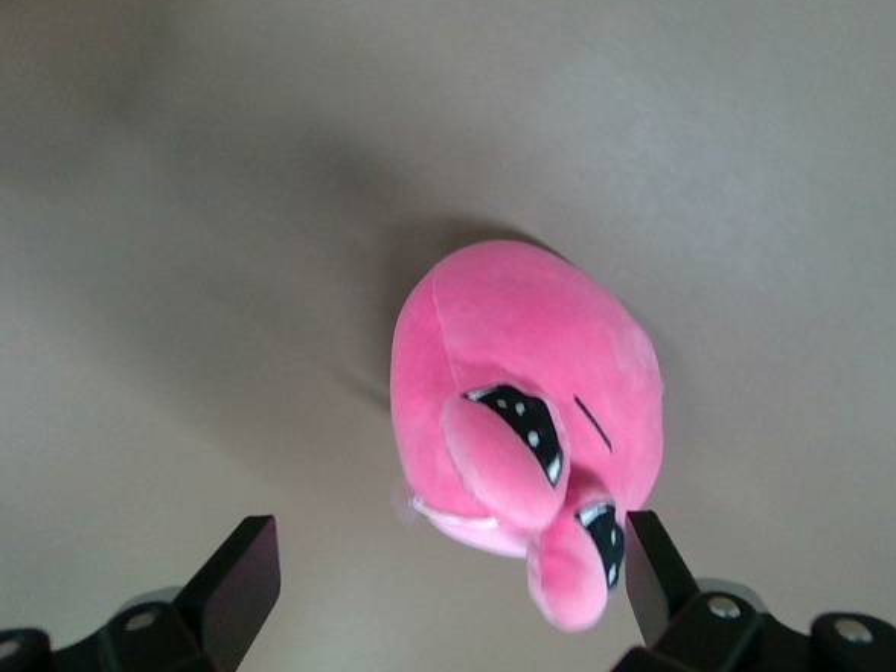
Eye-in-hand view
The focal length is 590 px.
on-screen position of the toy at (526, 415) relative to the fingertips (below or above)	above
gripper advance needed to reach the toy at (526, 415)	8.5 centimeters
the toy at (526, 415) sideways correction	2.6 centimeters right
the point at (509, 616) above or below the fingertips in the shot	below
